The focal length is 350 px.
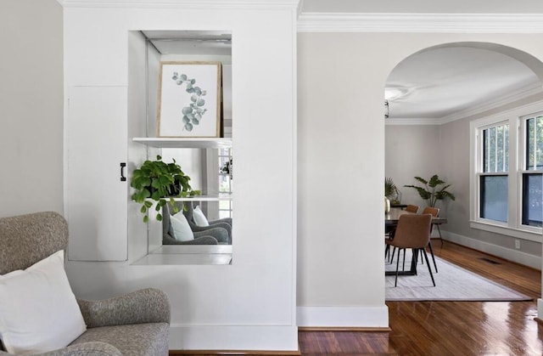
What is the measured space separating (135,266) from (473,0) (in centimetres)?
305

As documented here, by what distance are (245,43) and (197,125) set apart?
66 cm

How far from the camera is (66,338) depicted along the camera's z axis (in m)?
1.52

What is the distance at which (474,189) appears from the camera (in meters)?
6.15

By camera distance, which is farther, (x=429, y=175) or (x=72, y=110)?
(x=429, y=175)

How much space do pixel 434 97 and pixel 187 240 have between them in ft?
14.8

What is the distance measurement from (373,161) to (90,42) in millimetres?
2244

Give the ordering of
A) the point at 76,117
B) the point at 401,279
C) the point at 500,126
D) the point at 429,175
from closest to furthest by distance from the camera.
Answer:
the point at 76,117
the point at 401,279
the point at 500,126
the point at 429,175

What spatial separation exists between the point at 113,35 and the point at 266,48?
1050 millimetres

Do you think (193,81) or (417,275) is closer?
(193,81)

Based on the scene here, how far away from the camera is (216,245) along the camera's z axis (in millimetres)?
2688

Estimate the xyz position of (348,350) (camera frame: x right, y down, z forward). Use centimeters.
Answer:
(53, 120, 245)

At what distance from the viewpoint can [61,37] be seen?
2357 mm

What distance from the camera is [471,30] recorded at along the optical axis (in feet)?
9.18

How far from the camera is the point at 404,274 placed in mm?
4332

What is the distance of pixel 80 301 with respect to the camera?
184 cm

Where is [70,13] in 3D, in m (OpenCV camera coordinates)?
(-1.36, -1.12, 2.38)

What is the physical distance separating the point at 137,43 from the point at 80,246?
4.84ft

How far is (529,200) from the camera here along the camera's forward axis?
498 cm

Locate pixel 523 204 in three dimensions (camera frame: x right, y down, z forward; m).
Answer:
(3.62, 0.38, 5.05)

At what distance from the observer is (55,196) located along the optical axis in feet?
7.54

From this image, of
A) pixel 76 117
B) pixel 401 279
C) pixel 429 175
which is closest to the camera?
pixel 76 117

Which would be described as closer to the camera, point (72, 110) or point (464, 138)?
point (72, 110)
